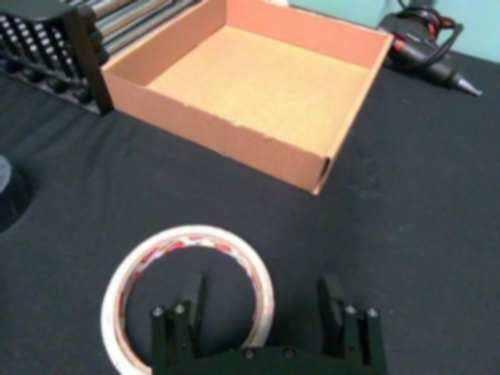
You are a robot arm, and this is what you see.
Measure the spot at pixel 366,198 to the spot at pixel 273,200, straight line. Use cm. 7.0 centimeters
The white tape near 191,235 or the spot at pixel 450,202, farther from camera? The spot at pixel 450,202
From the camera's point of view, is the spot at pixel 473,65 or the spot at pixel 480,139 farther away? The spot at pixel 473,65
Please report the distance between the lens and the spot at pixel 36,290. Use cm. 17.7 centimeters
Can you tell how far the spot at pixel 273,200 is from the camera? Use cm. 22.2 centimeters
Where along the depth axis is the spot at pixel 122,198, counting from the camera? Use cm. 21.7 centimeters
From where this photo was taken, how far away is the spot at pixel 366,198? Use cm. 22.7 centimeters
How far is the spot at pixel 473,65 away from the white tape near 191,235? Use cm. 37.2 centimeters
